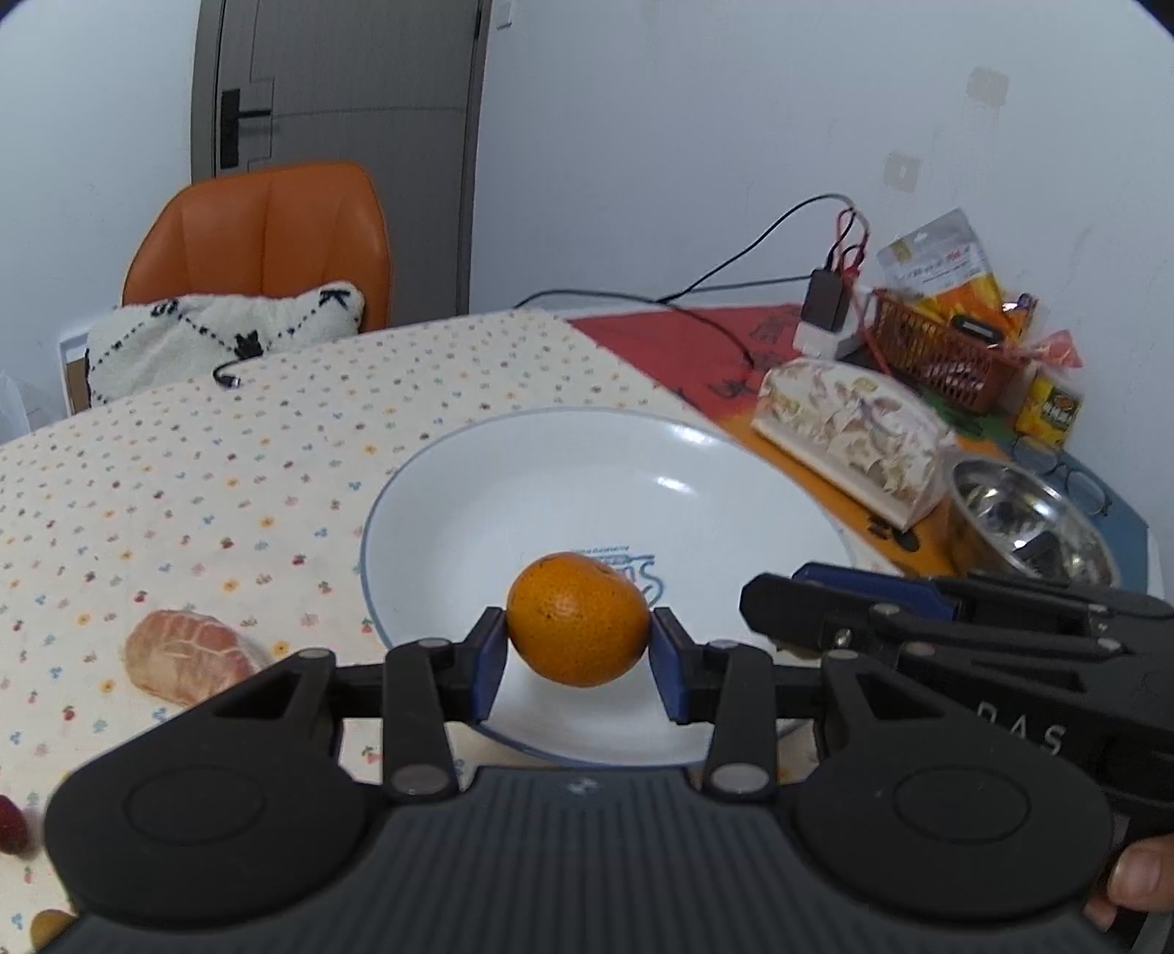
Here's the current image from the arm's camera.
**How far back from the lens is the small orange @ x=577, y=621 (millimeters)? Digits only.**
134

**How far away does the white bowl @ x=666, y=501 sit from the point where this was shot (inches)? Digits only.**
11.2

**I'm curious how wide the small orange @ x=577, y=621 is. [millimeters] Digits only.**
39

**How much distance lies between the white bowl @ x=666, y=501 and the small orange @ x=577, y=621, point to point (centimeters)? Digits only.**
16.0

